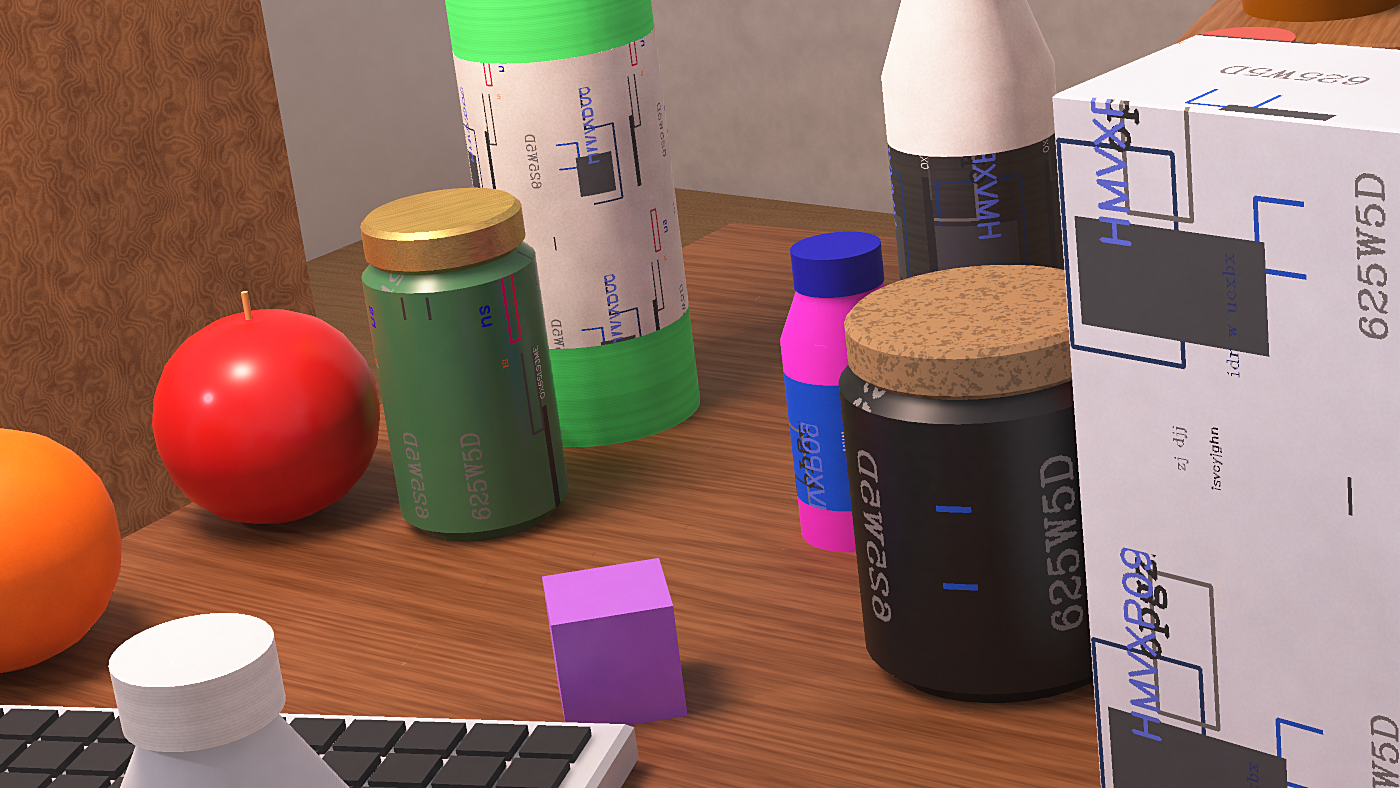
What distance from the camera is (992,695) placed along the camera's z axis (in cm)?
74.9

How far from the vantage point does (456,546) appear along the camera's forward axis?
0.912m

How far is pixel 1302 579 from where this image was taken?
0.612 meters

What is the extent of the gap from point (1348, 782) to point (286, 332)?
44.4cm

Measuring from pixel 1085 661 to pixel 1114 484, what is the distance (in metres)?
0.120

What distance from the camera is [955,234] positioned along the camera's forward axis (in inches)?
35.22

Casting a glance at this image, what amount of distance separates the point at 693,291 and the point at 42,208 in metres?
0.359

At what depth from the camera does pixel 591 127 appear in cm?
94.7

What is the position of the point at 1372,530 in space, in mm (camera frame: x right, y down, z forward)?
(154, 31, 593)

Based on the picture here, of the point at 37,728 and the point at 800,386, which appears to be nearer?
the point at 37,728

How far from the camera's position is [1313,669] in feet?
2.028

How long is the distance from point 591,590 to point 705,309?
0.366 meters

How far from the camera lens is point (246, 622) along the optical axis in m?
0.481

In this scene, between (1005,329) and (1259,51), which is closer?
(1259,51)

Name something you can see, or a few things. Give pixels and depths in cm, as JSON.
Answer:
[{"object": "jar", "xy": [463, 363], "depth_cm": 88.5}]

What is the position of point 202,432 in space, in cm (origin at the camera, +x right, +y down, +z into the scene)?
(-17.5, 1.4, 91.2)

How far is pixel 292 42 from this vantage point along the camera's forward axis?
4.193 m
